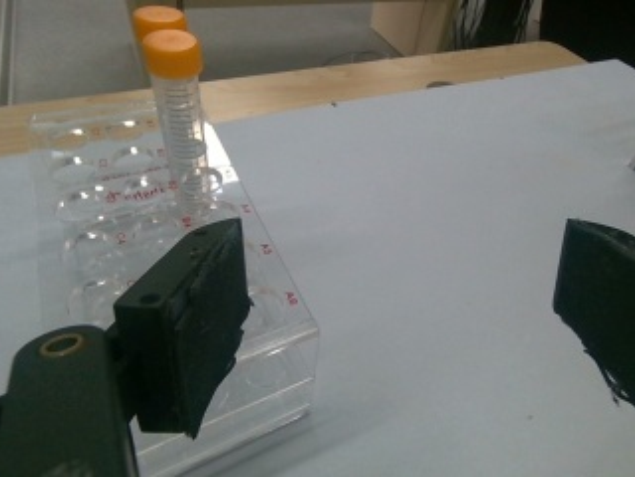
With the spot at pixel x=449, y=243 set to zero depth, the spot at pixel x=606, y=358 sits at -19.3 cm.
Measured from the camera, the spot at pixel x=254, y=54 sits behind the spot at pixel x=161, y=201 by 173.3 cm.
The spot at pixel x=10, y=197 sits 27.5 cm from the camera.
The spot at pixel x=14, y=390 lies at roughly 5.8 cm from the camera.
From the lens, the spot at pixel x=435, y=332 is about 22.7 cm away.
